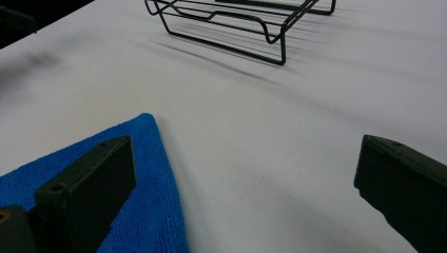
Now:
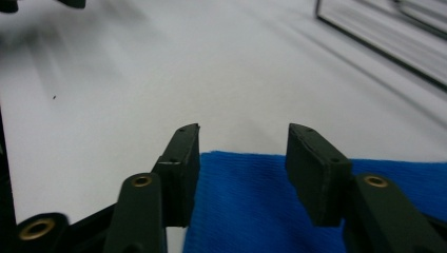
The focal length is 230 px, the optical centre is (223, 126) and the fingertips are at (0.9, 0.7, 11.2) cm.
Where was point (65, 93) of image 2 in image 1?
out of view
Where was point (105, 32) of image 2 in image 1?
[30, 75]
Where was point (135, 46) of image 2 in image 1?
[50, 78]
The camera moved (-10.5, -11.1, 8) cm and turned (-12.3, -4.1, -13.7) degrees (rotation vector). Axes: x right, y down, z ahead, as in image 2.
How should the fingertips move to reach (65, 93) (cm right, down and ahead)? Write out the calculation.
Same point in image 1: out of view, so can't triangulate
Estimated depth ≈ 21.7 cm
Right of the camera = (x − centre x) × depth ÷ focal length = (65 − 223) × 21.7 ÷ 230 = -14.9 cm
Down from the camera = (y − centre y) × depth ÷ focal length = (93 − 126) × 21.7 ÷ 230 = -3.1 cm
Offset = (right, down, depth) − fingertips = (-14.9, -3.1, 21.7) − (0.9, 0.7, 11.2) = (-15.8, -3.8, 10.5) cm
Would closing now pinch that exact spot? no
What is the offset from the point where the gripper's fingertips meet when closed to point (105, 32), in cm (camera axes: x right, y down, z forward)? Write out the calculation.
Same point in image 1: (30, 75)
Lens distortion: small
With the camera's turn undone = (30, 75) rotated by (12.3, 4.1, 13.7) degrees = (64, -21)
Shift in y = -21 − 32 = -53 px
Pixels from centre = -21 − 126 = -147 px
Depth = (focal length × move down − pixels from centre × move ahead) ÷ shift = (230 × (-11.1) − (-147) × 8) ÷ (-53) = (-2553 − (-1176)) ÷ (-53) = -1377 ÷ (-53) = 26.0 cm
Right of the camera ≈ -13.4 cm
Down from the camera ≈ -10.8 cm
Offset = (right, down, depth) − fingertips = (-13.4, -10.8, 26.0) − (0.9, 0.7, 11.2) = (-14.3, -11.5, 14.8) cm
Would closing now pinch that exact spot? no
